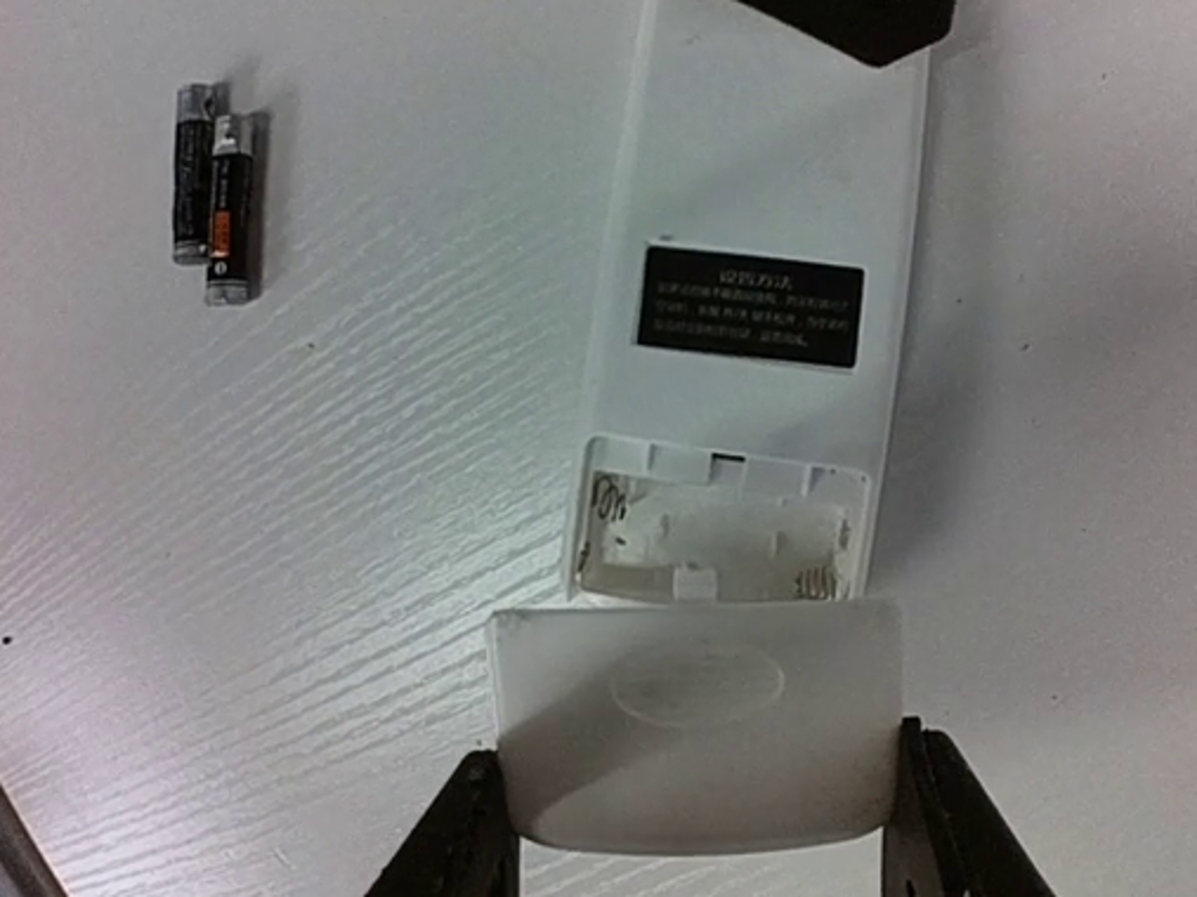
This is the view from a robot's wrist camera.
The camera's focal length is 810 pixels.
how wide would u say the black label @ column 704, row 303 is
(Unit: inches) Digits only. 0.6
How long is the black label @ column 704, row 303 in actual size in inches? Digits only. 1.4
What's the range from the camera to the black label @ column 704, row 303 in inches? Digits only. 5.4
